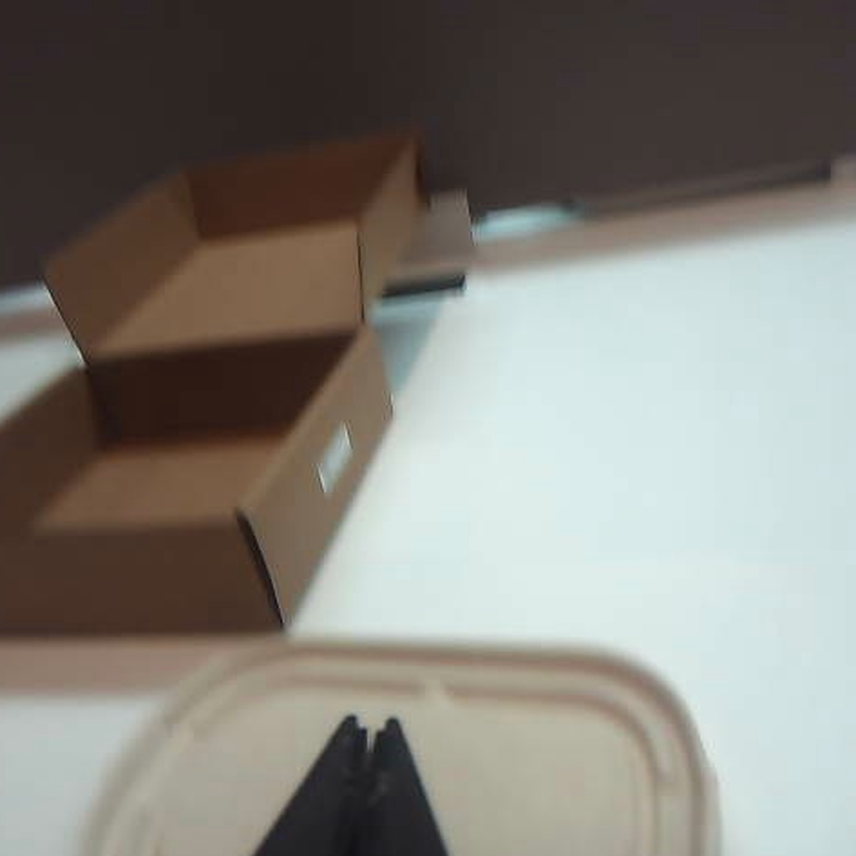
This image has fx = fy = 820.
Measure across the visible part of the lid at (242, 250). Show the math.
Physical size ≈ 23.6 cm
Edges: (48, 280), (413, 225)
Size in pixels = √((413 − 48)² + (280 − 225)²) = 369 px
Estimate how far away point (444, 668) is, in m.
0.31
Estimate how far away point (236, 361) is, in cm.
50.7
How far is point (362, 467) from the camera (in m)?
0.45
